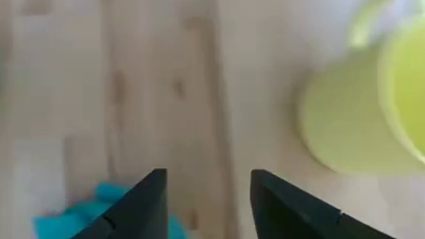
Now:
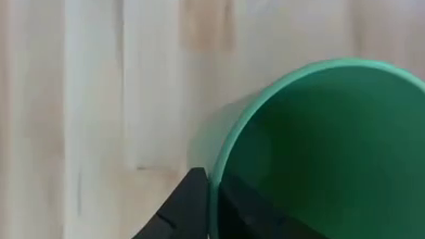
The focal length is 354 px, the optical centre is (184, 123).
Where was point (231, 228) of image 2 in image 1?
on the gripper
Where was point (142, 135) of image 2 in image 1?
out of view
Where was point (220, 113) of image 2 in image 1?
[0, 110]
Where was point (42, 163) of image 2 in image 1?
out of view
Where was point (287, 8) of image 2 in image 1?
[55, 30]
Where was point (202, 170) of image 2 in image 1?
on the gripper
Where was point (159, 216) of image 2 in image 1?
on the gripper
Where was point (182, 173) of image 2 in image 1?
out of view
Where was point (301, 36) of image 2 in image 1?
[67, 50]
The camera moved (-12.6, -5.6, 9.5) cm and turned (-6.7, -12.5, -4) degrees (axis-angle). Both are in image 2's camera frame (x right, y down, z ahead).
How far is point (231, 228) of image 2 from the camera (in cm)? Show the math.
In image 1: it moves with the camera, so can't triangulate
Estimated depth ~ 8.6 cm
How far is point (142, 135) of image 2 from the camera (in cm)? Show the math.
In image 1: out of view, so can't triangulate
Estimated depth ~ 26.8 cm
